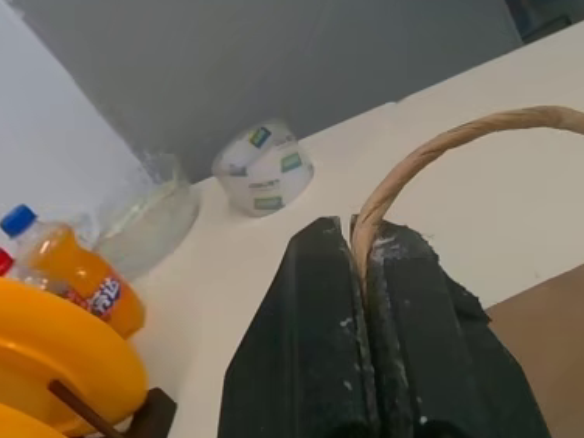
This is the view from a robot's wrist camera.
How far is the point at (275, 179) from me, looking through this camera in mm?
596 mm
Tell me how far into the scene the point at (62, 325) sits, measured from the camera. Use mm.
377 mm
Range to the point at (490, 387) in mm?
64 mm
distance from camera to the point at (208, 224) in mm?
672 mm
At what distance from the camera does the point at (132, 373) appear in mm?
415 mm
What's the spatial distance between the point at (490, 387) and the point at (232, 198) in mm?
581 mm
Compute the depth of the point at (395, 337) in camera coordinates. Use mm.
66 mm
